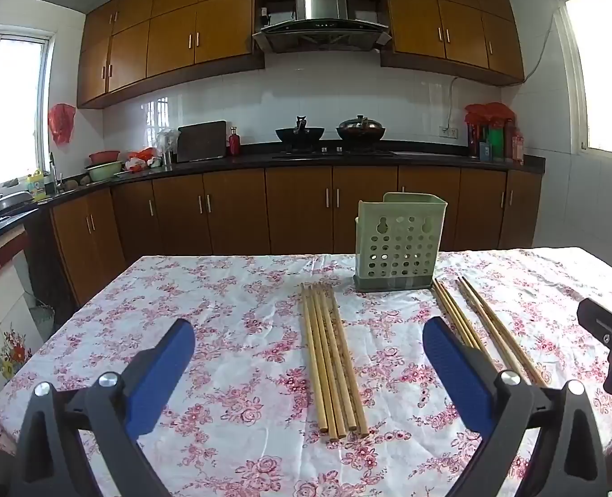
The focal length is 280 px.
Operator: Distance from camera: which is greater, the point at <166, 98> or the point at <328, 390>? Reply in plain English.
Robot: Probably the point at <166, 98>.
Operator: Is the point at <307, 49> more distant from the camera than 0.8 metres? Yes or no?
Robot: Yes
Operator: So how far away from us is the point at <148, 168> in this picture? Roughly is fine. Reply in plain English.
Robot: Estimated at 1.9 metres.
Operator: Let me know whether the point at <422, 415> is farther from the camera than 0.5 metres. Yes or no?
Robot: No
